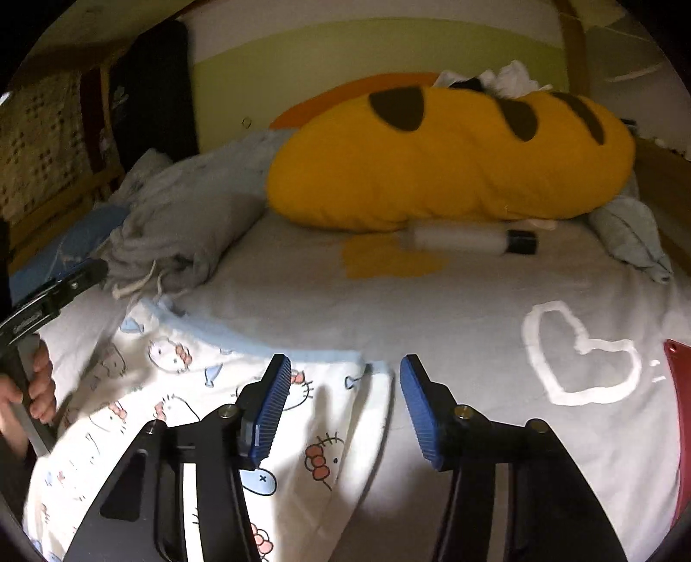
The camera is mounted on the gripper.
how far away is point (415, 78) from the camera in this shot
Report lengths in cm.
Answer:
Approximately 55.7 centimeters
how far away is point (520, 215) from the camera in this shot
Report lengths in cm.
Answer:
Approximately 34.0 centimeters
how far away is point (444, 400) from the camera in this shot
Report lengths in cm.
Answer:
Approximately 8.1 centimeters
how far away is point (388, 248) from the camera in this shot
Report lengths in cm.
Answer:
Approximately 31.8 centimeters
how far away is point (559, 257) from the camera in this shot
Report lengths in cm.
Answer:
Approximately 26.3 centimeters
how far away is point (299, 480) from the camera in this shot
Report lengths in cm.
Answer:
Approximately 10.5 centimeters
